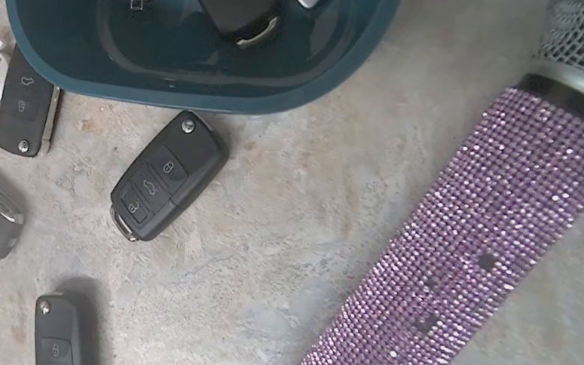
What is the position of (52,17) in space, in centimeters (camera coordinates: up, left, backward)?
(7.5, 11.7, -22.4)

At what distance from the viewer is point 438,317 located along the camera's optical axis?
0.209 meters

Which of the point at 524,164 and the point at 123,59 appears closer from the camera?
the point at 524,164

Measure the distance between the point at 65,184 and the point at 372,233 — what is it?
0.165 m

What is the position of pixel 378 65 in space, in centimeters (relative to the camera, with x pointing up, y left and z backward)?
(5.0, -3.6, -24.6)

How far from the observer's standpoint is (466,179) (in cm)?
20.8

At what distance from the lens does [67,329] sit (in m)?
0.260

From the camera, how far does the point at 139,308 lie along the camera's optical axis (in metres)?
0.271

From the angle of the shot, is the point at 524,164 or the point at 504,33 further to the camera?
the point at 504,33

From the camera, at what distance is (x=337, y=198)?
25.2 cm

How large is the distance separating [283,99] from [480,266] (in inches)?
3.37

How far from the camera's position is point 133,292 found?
0.271 m

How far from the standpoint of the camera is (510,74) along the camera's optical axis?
0.238m

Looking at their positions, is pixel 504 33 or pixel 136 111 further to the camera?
pixel 136 111

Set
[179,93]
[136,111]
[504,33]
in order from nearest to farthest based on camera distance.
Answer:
[179,93]
[504,33]
[136,111]

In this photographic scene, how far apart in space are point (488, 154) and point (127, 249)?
0.174 m

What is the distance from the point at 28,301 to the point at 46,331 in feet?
0.102

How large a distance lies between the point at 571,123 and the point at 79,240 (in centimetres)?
22.7

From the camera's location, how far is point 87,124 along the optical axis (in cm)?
27.0

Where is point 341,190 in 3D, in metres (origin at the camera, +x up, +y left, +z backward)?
(-0.003, -0.019, -0.252)

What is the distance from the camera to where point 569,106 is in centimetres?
19.6

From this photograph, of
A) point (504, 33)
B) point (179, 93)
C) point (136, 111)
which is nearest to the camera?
point (179, 93)

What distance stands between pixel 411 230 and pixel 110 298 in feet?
0.522
